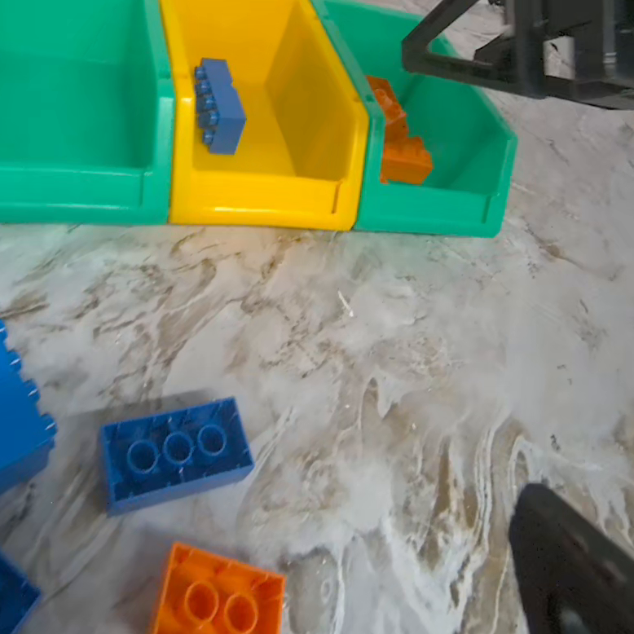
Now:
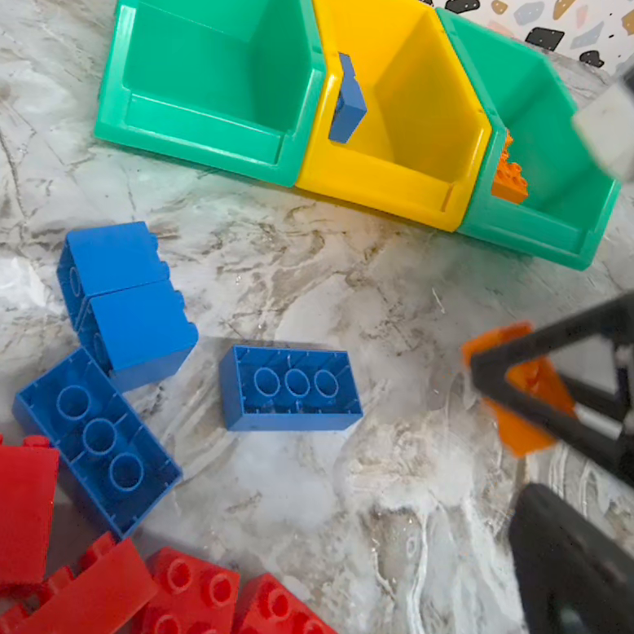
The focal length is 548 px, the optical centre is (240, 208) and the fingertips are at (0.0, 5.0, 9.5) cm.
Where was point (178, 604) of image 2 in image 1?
out of view
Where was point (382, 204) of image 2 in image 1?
[268, 219]
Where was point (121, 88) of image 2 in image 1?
out of view
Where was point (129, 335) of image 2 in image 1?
out of view
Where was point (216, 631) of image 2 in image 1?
out of view
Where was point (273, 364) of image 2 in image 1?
[149, 433]
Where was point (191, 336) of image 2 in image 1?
[46, 430]
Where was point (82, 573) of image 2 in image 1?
out of view
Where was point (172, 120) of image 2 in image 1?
[12, 184]
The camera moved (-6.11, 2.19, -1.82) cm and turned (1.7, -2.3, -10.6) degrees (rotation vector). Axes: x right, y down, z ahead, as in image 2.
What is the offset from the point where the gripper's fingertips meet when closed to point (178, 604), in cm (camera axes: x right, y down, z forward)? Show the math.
In image 1: out of view, so can't triangulate
Estimated depth ≈ 18.6 cm
Right of the camera ≈ -2.1 cm
Down from the camera ≈ 12.6 cm
Offset = (right, down, depth) − fingertips = (-2.1, 12.6, 18.6) − (0.0, 5.0, 9.5) = (-2.1, 7.6, 9.1) cm
Between the fingers? no
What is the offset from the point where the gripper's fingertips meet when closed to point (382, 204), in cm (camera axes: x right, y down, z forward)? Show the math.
In image 1: (268, 219)
Lens distortion: small
With the camera's turn undone = (268, 219) rotated by (-1.7, 2.3, 10.6) degrees = (286, 242)
Disparity in x = 286 − 382 = -96 px
Pixels from centre = 286 − 240 = 46 px
Depth = (focal length × move right − pixels from centre × move ahead) / disparity = (548 × (-6.11) − 46 × (-1.82)) / (-96) = (-3348.28 − (-83.72)) / (-96) = -3264.56 / (-96) = 34.0 cm
Right of the camera = (x − centre x) × depth / focal length = (382 − 240) × 34.0 / 548 = 8.8 cm
Down from the camera = (y − centre y) × depth / focal length = (204 − 208) × 34.0 / 548 = -0.2 cm
Offset = (right, down, depth) − fingertips = (8.8, -0.2, 34.0) − (0.0, 5.0, 9.5) = (8.8, -5.2, 24.5) cm
Between the fingers? no
